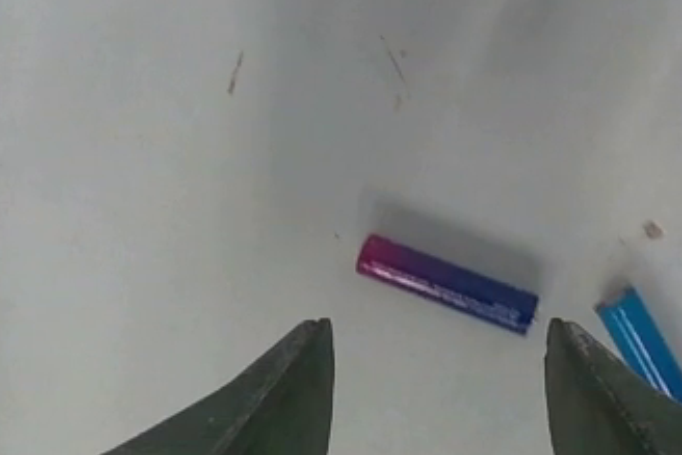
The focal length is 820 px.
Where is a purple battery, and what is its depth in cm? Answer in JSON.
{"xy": [385, 260], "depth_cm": 18.8}
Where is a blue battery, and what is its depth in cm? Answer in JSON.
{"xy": [626, 314], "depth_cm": 18.3}
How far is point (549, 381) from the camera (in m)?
0.144
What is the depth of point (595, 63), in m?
0.183
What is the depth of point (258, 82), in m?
0.194
